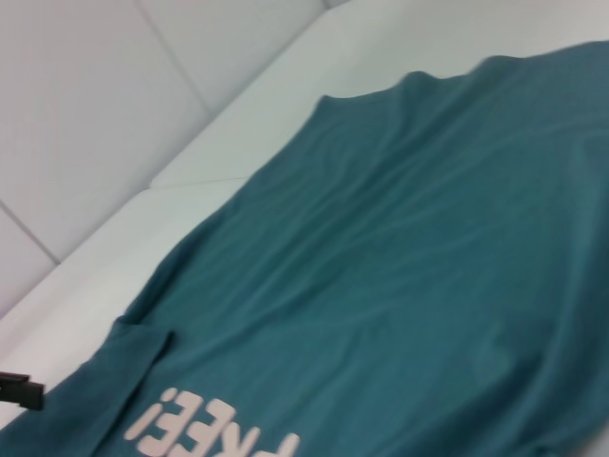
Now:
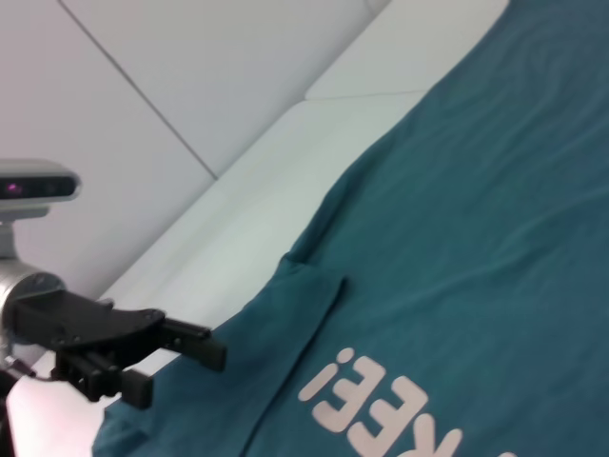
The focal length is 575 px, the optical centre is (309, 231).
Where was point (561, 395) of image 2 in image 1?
[331, 385]
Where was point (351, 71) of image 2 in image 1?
[191, 165]
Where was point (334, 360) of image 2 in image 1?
[158, 400]
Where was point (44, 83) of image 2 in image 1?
out of view
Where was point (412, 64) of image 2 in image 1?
[241, 157]
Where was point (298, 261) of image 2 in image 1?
[131, 322]
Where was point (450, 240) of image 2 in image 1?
[261, 288]
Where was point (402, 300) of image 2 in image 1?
[220, 340]
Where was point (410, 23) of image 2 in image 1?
[241, 125]
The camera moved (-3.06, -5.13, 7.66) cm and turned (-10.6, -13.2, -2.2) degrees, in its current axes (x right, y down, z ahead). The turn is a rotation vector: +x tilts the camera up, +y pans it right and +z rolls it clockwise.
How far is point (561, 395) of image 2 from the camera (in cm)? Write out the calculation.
Same point in image 1: (331, 385)
Lens distortion: small
Without the rotation = (331, 385) rotated by (10.6, 13.2, 2.2) degrees = (461, 281)
Parallax in y = 281 - 395 = -114 px
Pixels from centre = 281 - 231 = 50 px
Depth = (focal length * move down - pixels from centre * move ahead) / parallax = (575 * (-5.13) - 50 * 7.66) / (-114) = (-2949.75 - 383) / (-114) = -3332.75 / (-114) = 29.2 cm
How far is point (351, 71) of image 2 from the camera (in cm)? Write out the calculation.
Same point in image 1: (191, 165)
Lens distortion: small
Without the rotation = (191, 165) rotated by (10.6, 13.2, 2.2) degrees = (328, 54)
Parallax in x = 328 - 351 = -23 px
Pixels from centre = 328 - 309 = 19 px
Depth = (focal length * move right - pixels from centre * move ahead) / parallax = (575 * (-3.06) - 19 * 7.66) / (-23) = (-1759.5 - 145.54) / (-23) = -1905.04 / (-23) = 82.8 cm
